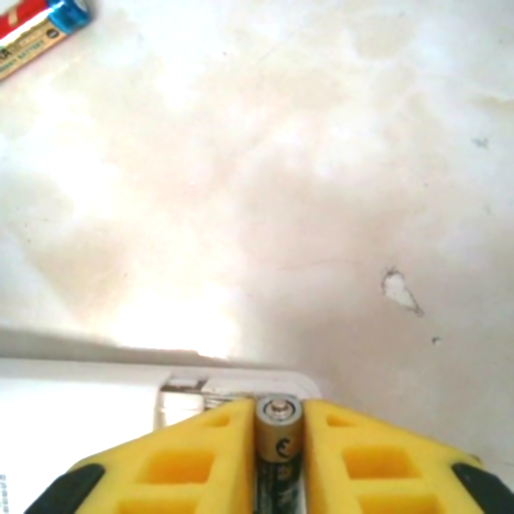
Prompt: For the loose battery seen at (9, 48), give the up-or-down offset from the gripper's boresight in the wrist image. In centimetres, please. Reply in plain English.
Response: In the eye-in-hand camera, the up/down gap between the gripper's aim and the loose battery seen at (9, 48) is 7.5 cm up.

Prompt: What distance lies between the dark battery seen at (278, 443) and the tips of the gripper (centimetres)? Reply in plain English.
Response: The gap from the gripper tips to the dark battery seen at (278, 443) is around 1.1 cm.

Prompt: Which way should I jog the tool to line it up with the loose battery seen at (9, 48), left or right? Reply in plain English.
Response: Relative to the gripper, the loose battery seen at (9, 48) is on the left.

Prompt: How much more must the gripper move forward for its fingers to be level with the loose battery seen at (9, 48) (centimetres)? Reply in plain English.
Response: For the fingertips to be even with the loose battery seen at (9, 48), the arm must advance 3.9 cm.

